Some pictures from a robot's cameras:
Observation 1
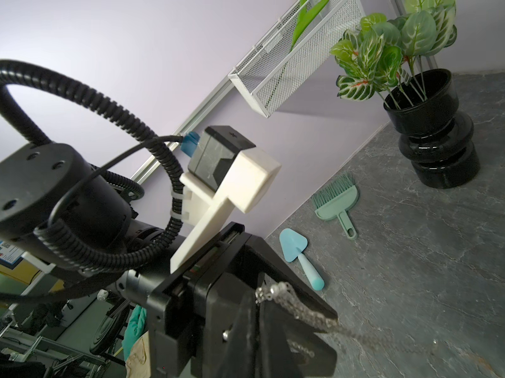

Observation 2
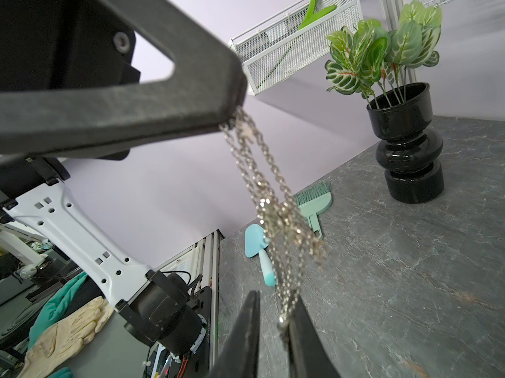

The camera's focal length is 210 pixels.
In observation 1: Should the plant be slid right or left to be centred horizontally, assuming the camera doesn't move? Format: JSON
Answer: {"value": "left"}
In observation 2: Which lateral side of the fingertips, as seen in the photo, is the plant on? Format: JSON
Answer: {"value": "right"}
